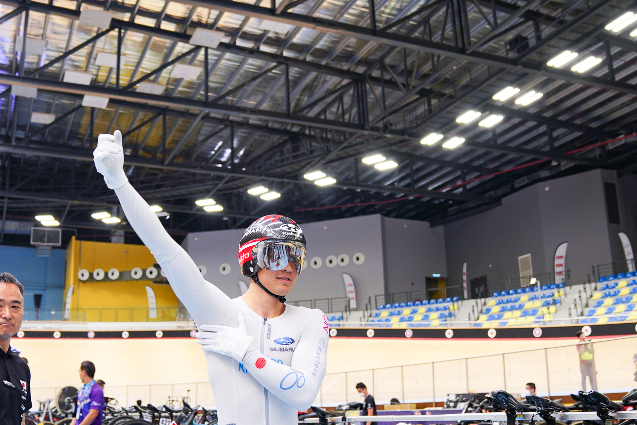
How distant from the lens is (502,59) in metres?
13.0

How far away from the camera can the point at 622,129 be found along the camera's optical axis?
21.5m

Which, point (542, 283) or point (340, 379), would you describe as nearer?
point (340, 379)

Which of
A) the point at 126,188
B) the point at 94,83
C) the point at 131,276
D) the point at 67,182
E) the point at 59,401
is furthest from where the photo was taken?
the point at 131,276

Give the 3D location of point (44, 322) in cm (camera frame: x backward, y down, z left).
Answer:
(-2280, 417, 1039)

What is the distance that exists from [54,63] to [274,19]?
4777 mm

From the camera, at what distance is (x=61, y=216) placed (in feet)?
84.9

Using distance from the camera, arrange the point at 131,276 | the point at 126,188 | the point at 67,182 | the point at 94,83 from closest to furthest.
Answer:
the point at 126,188 < the point at 94,83 < the point at 67,182 < the point at 131,276

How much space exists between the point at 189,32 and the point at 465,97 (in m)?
6.69

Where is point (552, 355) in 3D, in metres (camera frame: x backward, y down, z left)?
(-12.27, 2.71, -4.41)

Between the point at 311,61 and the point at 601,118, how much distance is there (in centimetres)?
1041

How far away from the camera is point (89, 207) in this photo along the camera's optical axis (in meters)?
24.9

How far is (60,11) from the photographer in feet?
40.3

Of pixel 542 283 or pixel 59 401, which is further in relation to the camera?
pixel 542 283

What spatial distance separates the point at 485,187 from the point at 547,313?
833 centimetres

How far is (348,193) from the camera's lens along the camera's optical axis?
89.6ft

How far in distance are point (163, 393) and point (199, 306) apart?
19.8 metres

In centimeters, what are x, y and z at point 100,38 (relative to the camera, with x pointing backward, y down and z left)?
(-1384, -389, 487)

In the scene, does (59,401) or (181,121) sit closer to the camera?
(59,401)

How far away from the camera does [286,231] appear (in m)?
2.33

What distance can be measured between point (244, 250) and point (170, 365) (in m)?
21.4

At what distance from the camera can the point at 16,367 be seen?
104 inches

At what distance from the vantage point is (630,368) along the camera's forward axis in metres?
10.8
